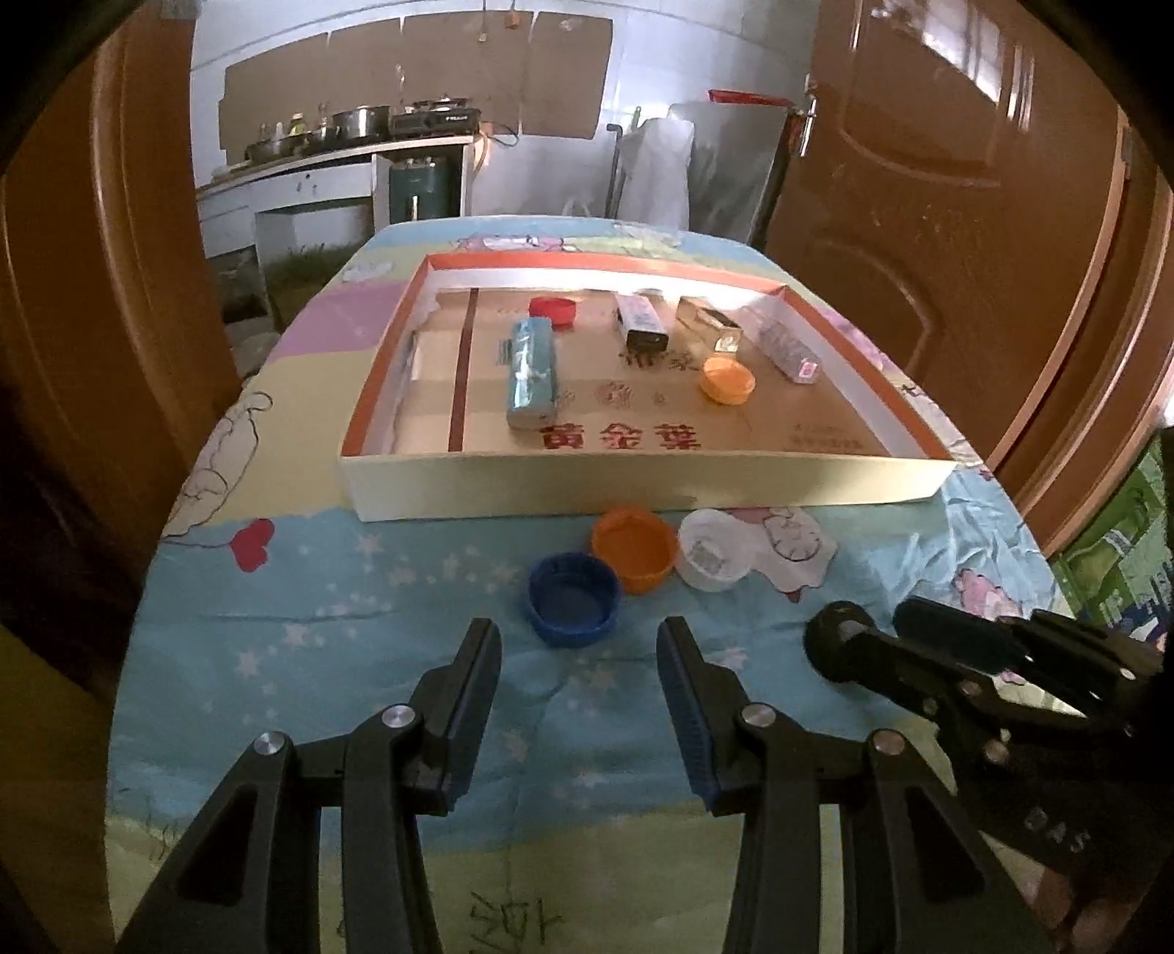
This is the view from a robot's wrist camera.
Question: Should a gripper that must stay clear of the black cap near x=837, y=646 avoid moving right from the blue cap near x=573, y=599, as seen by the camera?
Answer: yes

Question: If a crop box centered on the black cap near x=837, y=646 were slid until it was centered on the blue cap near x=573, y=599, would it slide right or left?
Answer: left

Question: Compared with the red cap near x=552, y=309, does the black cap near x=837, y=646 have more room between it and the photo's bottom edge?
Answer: no

